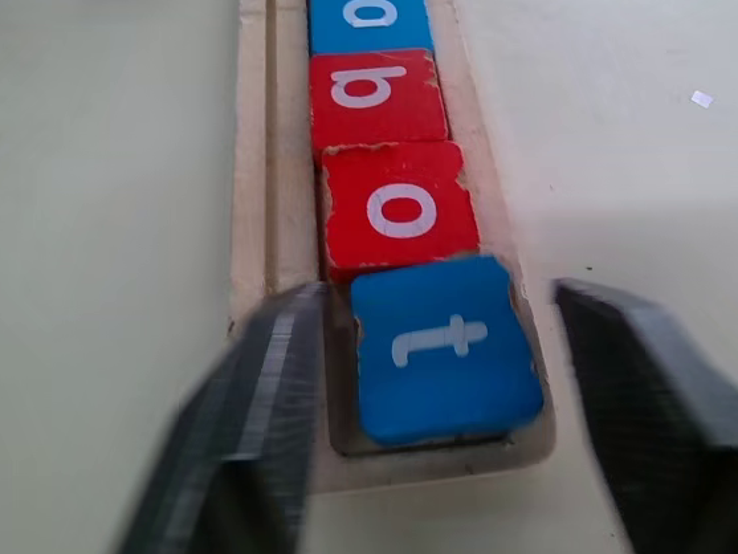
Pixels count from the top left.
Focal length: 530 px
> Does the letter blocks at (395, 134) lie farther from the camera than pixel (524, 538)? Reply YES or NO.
YES
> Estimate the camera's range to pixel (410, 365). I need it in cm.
8.9 cm
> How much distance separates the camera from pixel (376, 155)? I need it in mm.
113 mm
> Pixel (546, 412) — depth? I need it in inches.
3.6 in
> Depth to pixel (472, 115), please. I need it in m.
0.127 m
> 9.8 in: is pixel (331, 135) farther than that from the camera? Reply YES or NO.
NO
